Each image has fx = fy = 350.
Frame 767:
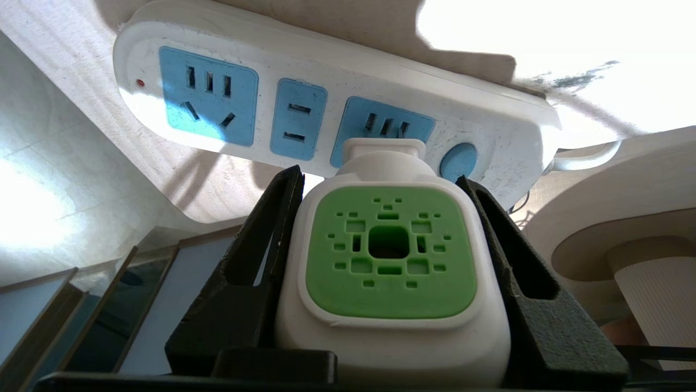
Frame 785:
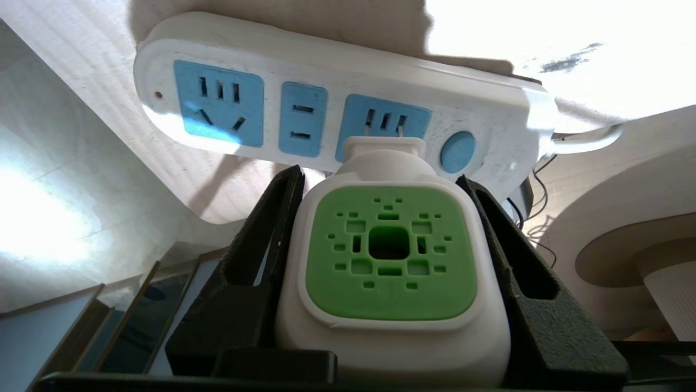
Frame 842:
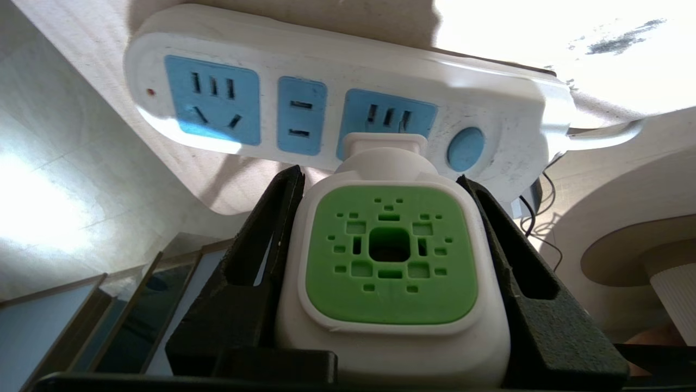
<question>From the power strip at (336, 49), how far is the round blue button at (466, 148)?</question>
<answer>Looks like 6.8 cm.</answer>
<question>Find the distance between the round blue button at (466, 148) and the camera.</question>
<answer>The depth is 15.1 cm.</answer>
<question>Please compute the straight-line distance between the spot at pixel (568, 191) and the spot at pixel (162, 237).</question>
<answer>Close to 166.9 cm.</answer>
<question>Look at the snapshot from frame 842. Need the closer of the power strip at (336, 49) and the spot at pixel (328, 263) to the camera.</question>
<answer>It looks like the spot at pixel (328, 263) is nearer.</answer>
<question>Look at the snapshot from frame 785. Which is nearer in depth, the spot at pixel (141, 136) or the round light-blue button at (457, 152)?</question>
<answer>That's the round light-blue button at (457, 152).</answer>
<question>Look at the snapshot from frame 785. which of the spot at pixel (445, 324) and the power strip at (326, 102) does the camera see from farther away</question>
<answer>The more distant is the power strip at (326, 102).</answer>
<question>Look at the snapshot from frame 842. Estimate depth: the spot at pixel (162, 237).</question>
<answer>The camera is 161.7 cm from the spot at pixel (162, 237).</answer>
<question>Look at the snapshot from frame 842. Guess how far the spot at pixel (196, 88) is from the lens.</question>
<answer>Estimated at 14.5 cm.</answer>
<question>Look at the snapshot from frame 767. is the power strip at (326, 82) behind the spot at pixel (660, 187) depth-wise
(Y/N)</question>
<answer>N.</answer>
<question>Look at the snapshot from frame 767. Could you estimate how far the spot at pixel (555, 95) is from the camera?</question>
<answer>16.0 cm or so.</answer>
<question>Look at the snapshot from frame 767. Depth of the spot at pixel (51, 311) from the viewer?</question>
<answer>About 174.8 cm from the camera.</answer>
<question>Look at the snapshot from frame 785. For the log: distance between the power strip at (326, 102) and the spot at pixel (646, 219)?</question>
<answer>Around 145.3 cm, point to point.</answer>
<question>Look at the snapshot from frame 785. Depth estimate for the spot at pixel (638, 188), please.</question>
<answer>The spot at pixel (638, 188) sits about 110.1 cm away.</answer>
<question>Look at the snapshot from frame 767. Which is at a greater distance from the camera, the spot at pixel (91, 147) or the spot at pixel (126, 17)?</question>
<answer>That's the spot at pixel (91, 147).</answer>
